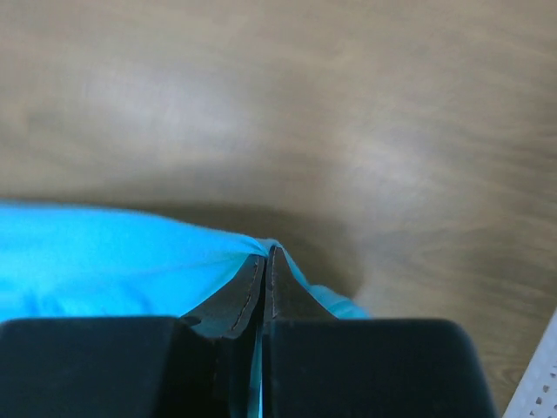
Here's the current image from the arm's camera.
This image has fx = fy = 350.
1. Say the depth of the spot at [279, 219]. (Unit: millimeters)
227
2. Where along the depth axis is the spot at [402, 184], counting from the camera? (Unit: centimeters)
21.5
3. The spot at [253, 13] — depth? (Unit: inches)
8.0
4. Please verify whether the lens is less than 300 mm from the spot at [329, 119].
yes
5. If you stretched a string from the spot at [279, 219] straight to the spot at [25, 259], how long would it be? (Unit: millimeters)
183
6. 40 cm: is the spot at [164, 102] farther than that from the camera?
no
